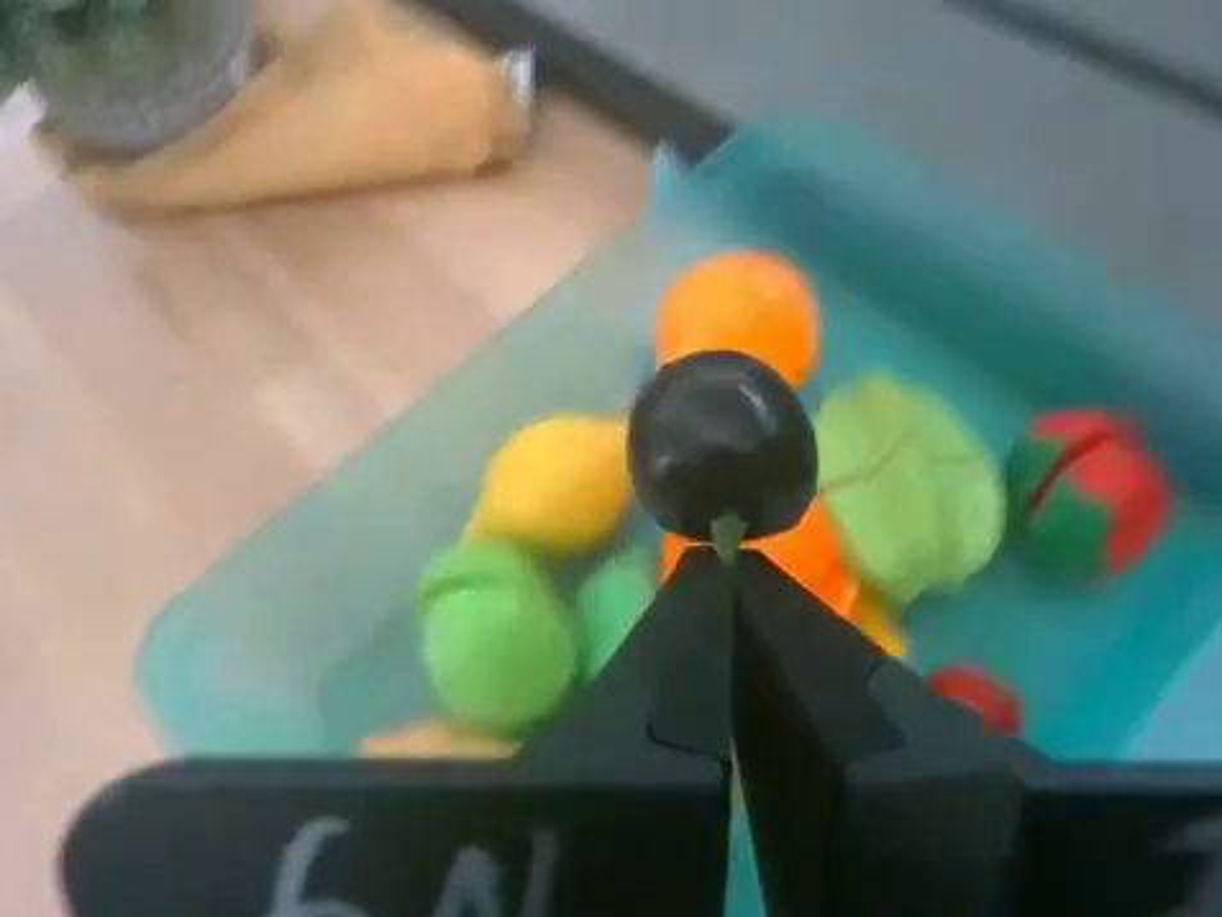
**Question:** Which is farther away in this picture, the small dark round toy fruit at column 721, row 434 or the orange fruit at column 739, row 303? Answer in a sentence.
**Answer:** The orange fruit, it's more distant.

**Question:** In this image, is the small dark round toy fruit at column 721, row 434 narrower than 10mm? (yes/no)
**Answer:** No

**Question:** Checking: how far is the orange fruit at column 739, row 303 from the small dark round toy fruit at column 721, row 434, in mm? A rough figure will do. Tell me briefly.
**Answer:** Somewhere around 155mm.

